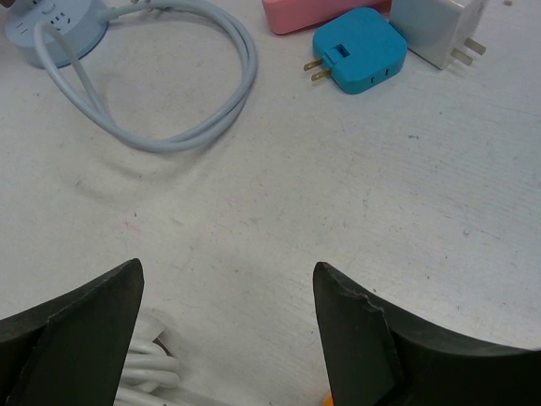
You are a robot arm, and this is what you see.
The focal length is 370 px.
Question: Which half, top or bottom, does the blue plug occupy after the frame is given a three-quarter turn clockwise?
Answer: top

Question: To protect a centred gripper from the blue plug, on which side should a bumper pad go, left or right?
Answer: right

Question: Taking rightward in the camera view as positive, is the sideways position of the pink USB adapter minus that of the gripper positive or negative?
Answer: positive

